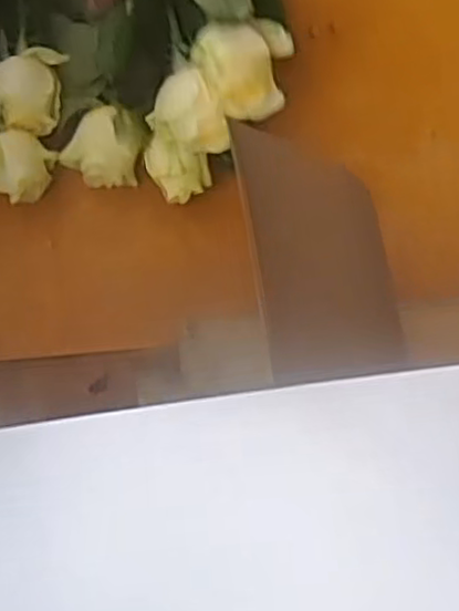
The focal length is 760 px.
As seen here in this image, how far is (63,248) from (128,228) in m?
0.044

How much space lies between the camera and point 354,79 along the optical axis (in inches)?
21.48

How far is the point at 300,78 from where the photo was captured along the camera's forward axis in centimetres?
54.0

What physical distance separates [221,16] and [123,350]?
205 mm

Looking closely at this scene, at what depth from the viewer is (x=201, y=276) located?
1.568ft

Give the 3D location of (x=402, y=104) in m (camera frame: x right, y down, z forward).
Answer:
(0.119, -0.142, 0.543)

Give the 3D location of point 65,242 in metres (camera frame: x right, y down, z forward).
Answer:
(-0.107, -0.041, 0.479)

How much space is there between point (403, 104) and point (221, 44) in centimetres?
17.7

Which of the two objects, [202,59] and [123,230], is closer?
[202,59]

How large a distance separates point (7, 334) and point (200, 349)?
0.121 m

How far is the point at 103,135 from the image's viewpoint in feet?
1.549

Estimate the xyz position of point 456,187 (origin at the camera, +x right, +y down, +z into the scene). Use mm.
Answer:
(150, -79, 521)

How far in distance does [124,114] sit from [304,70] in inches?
5.68

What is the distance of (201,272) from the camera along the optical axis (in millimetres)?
478

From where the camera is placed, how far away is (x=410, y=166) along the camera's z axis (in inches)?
20.55

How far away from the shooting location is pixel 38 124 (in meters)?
0.481

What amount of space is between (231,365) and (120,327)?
7.6cm

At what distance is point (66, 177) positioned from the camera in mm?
495

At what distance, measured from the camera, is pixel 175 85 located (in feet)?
1.481
